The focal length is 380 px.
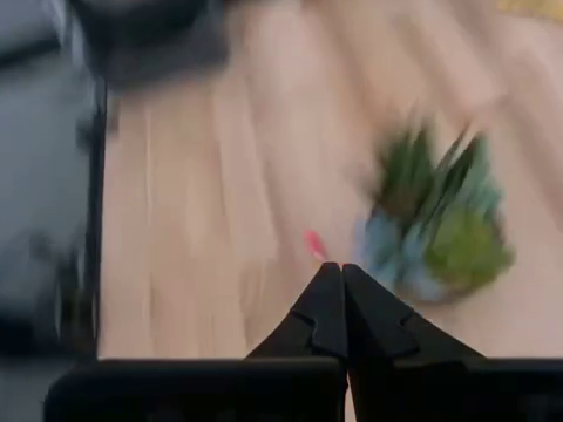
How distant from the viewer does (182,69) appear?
0.508m

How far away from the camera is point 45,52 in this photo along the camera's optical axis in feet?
2.013

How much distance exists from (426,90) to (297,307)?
1.334 feet

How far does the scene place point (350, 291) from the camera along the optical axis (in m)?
0.086

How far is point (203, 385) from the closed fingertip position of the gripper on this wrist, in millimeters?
77

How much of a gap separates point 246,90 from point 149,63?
0.441 ft

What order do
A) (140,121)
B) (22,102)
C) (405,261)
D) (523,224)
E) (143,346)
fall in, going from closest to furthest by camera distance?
(405,261), (523,224), (143,346), (140,121), (22,102)

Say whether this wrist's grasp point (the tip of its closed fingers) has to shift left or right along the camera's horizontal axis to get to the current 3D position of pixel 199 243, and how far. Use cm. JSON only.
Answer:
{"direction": "left", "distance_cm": 10.2}

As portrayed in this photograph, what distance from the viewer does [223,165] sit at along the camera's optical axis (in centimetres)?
44.1

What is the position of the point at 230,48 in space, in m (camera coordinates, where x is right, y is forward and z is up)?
(-0.069, 0.529, 0.223)

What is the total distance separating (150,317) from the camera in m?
0.379

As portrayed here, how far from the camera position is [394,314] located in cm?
7.2

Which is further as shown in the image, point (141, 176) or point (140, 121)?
point (140, 121)

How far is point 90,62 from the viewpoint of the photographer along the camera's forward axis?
50.9 cm

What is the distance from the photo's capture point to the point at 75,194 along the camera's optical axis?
47.8 cm

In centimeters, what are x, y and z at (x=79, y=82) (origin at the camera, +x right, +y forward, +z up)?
(-29.3, 57.3, 18.7)

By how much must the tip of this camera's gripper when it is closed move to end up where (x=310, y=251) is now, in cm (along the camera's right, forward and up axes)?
(1.0, 25.9, -2.0)

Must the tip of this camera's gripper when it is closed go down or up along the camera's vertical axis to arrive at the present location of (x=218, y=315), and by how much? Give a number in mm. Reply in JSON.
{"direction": "down", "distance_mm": 79}

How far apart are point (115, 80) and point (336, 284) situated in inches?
20.42

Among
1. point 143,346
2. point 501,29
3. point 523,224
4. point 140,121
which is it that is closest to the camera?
point 523,224

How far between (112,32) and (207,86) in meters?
0.194

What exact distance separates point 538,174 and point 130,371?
1.323 ft

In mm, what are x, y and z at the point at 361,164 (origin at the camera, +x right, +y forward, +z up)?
(85, 395, 48)

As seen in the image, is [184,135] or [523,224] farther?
[184,135]

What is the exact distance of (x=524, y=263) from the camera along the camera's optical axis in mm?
311

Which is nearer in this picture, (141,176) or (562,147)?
(562,147)

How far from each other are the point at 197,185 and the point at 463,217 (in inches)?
11.25
